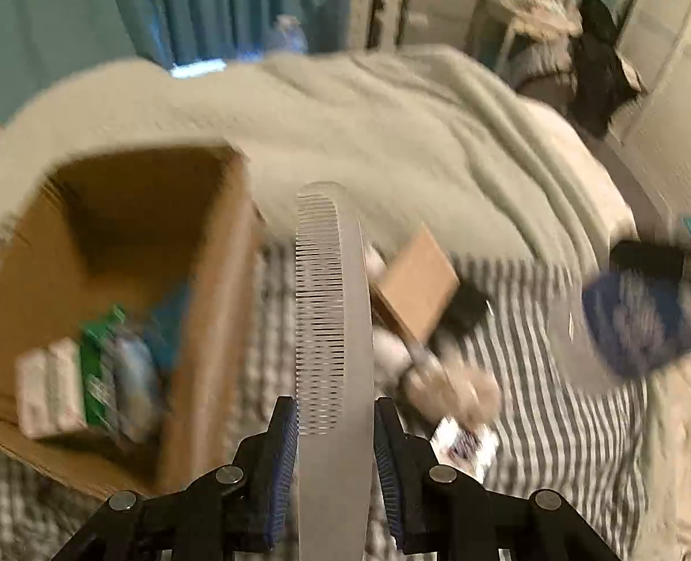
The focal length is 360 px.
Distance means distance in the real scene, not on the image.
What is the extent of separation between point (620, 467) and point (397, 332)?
14.51 inches

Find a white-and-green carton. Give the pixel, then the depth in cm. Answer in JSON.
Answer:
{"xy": [57, 384], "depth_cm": 21.5}

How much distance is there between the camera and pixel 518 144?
1.727 ft

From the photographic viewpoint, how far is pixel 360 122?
54.7 cm

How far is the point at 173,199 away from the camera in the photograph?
1.062ft

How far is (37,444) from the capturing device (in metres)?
0.196

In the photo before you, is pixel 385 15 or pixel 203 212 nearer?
pixel 203 212

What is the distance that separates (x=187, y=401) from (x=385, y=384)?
21.0 cm

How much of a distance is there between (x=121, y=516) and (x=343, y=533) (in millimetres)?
84

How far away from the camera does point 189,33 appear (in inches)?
67.07

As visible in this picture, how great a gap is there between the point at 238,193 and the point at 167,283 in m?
0.165

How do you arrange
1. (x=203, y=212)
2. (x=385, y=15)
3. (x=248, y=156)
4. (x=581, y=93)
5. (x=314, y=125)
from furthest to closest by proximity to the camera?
1. (x=385, y=15)
2. (x=581, y=93)
3. (x=314, y=125)
4. (x=248, y=156)
5. (x=203, y=212)

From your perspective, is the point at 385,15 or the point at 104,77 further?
the point at 385,15

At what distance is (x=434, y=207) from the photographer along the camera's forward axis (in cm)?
43.3

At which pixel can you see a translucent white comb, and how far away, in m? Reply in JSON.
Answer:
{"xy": [332, 361], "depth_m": 0.123}

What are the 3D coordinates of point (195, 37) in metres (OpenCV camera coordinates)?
(-0.923, -1.593, 1.744)

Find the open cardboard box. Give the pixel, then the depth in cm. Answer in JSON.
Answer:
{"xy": [208, 292], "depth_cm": 21.3}

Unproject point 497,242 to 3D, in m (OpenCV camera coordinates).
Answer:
(0.193, -0.051, 0.425)

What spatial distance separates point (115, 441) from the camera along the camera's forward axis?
0.781 ft

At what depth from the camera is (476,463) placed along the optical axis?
0.933ft
